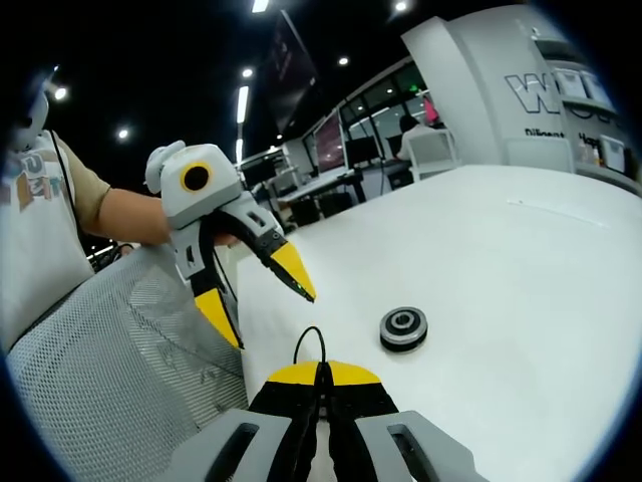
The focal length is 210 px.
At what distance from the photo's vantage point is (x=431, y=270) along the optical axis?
24.7 centimetres

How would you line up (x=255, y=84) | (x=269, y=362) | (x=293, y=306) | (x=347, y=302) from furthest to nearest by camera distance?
(x=255, y=84), (x=293, y=306), (x=347, y=302), (x=269, y=362)

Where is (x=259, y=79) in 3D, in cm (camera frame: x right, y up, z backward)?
(-87.5, 237.5, -204.3)

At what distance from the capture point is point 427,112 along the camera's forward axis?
1.779m

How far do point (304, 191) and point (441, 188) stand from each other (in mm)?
453

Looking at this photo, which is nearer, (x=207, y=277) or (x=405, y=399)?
(x=405, y=399)

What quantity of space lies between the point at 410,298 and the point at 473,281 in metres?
0.080

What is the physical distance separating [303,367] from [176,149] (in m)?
0.224

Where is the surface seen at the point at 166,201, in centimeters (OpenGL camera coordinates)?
(-13.9, 4.7, -14.4)

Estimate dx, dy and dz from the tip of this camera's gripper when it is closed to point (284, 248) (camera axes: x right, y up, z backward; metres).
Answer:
(-0.035, 0.067, -0.038)

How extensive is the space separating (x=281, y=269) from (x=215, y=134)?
4.066 meters

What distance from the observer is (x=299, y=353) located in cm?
19.8

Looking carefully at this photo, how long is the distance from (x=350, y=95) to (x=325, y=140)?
3.584 metres

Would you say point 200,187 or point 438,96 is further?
point 438,96

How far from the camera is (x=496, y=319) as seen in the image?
0.460 feet

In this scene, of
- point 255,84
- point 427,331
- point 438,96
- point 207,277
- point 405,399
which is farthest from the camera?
point 255,84

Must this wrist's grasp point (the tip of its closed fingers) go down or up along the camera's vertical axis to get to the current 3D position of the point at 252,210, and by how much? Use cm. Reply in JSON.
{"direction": "up", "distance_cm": 10.3}

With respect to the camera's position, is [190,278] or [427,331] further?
[427,331]

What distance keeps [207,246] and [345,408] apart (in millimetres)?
173

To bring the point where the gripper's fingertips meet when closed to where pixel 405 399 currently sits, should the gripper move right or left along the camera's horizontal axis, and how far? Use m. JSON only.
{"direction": "right", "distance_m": 0.055}

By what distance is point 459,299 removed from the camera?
184 millimetres

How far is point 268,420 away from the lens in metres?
0.048

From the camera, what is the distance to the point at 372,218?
1.693 feet

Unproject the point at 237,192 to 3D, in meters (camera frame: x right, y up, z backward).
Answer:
(-0.084, 0.061, -0.188)

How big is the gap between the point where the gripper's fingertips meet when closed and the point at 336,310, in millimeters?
120

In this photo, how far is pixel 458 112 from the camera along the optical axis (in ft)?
4.997

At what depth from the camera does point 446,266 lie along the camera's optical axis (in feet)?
0.789
